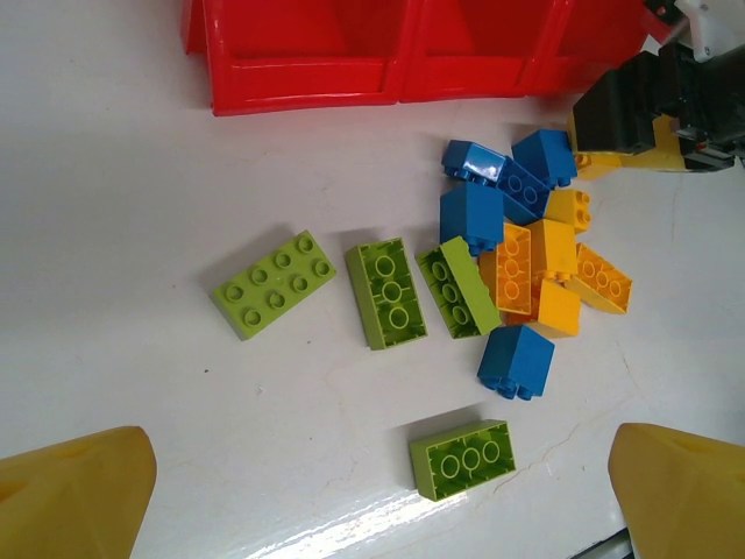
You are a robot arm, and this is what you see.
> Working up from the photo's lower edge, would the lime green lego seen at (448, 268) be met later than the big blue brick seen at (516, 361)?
Yes
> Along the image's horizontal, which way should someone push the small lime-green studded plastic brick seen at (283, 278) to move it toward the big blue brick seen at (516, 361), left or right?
Right
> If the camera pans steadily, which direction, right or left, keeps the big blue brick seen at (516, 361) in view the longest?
Right
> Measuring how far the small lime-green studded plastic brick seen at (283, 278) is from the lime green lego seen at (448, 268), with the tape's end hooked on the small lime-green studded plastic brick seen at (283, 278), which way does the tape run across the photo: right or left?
Right
